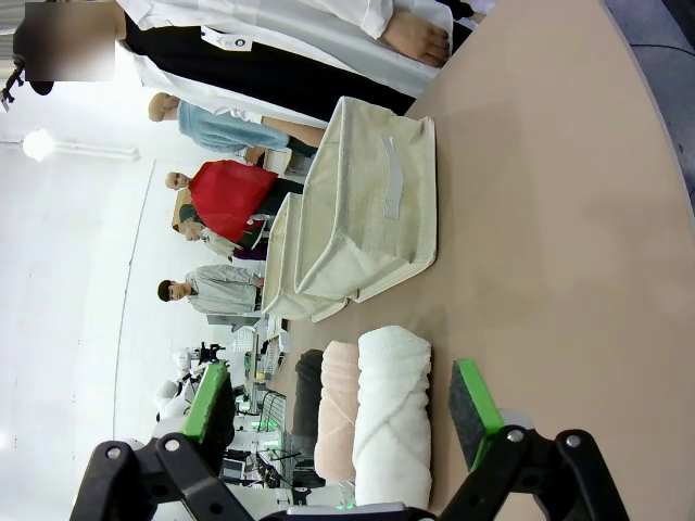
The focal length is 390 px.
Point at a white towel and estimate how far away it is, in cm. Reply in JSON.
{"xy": [393, 417], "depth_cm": 39.1}
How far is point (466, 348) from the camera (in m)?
0.39
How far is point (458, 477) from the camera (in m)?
0.35
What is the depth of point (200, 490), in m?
0.07
